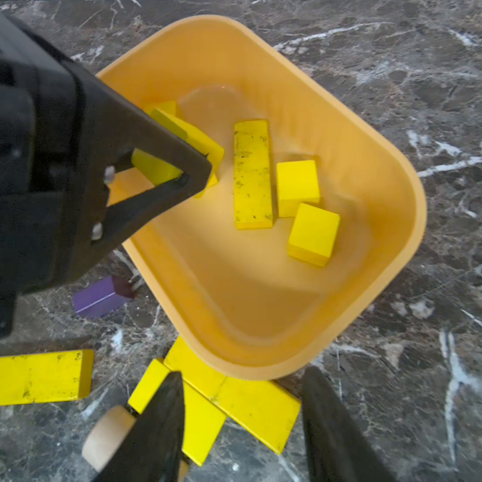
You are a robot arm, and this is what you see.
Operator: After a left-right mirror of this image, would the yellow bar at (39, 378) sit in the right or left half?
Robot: Right
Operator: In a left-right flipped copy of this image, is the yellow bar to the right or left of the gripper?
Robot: Right
